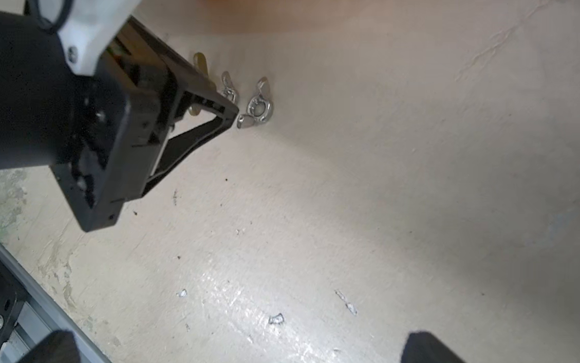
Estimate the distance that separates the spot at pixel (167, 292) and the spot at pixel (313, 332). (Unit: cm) 12.1 cm
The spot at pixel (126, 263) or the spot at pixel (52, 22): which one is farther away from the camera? The spot at pixel (126, 263)
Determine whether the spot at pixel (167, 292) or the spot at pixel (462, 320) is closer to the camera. The spot at pixel (462, 320)
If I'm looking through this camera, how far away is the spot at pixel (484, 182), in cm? 22.3 cm
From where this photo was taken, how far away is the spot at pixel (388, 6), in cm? 25.2 cm
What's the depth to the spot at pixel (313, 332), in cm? 24.1 cm
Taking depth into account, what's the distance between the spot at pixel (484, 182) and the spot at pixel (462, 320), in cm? 7.5 cm
